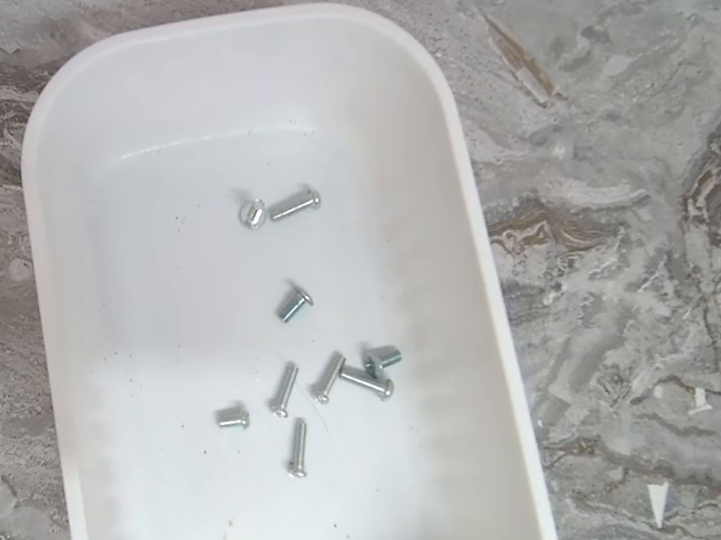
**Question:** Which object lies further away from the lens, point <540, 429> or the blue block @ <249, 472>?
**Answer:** not found

